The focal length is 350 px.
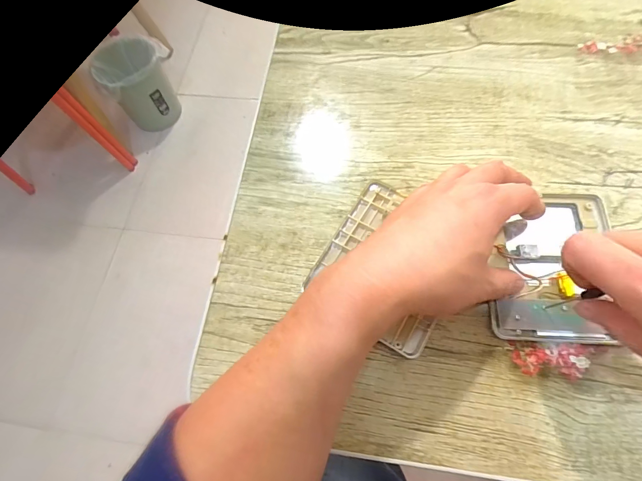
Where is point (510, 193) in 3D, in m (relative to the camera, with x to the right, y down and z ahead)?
(0.127, -0.032, 0.231)

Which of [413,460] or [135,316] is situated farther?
[135,316]

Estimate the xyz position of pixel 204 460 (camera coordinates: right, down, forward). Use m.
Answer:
(-0.060, 0.114, 0.179)

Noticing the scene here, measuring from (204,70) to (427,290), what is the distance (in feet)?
4.97

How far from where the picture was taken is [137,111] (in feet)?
3.90

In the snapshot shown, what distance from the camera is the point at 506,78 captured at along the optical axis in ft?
1.19

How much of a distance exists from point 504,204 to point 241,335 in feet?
0.69

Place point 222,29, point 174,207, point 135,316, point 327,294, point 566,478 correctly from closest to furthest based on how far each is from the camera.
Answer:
point 327,294, point 566,478, point 135,316, point 174,207, point 222,29

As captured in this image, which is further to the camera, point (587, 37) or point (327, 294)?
point (587, 37)

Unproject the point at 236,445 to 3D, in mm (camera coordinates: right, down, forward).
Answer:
(-43, 105, 178)

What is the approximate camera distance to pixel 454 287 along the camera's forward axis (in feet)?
0.67

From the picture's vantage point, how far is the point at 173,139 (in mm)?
1296

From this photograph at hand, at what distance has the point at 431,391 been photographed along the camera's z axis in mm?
253

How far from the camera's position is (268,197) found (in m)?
0.33

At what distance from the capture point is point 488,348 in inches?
10.34

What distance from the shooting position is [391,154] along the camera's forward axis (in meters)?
0.34

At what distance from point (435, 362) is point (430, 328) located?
2.5 cm

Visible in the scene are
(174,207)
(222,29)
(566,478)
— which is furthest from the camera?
(222,29)

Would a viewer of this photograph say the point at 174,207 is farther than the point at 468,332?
Yes

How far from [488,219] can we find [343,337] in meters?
0.12

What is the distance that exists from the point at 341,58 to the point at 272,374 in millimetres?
342

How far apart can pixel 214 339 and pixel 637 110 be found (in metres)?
0.45

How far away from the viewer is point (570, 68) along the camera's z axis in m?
0.37
